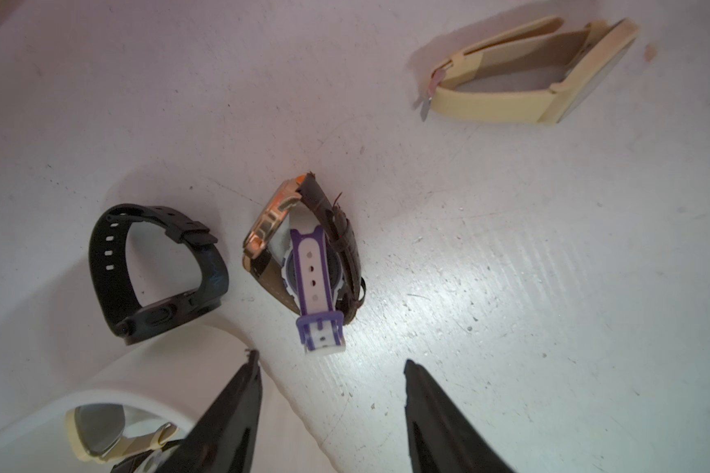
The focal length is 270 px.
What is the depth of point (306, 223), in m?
0.12
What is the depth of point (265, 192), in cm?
14.6
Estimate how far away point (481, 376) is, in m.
0.16
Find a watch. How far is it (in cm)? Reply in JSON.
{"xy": [136, 322], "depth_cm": 12.4}
